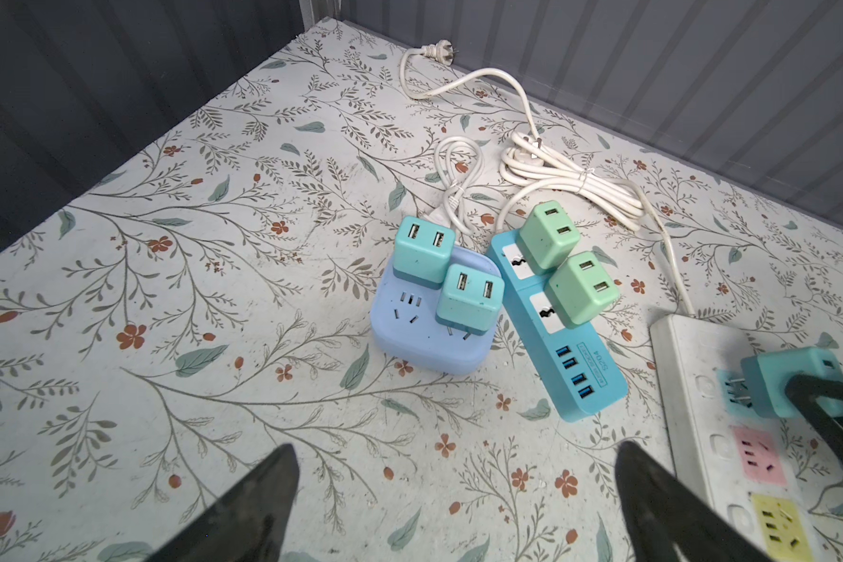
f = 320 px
To carry the light-blue socket cube near x=428, y=334 over to the blue strip near x=568, y=358, should the arm head toward the right side of the frame? Answer: yes
To push the light-blue socket cube near x=428, y=334 toward the blue strip near x=568, y=358, which side of the light-blue socket cube near x=428, y=334 does my hand go on, right or left, from the camera's view? Answer: left
Suppose the image is cut in two down the middle and only the right piece is saved. Is the plug near x=770, y=373 in the saved piece? Answer: yes
From the camera's view, which side of the plug near x=770, y=373, left or right, is farther from the gripper? Answer: right
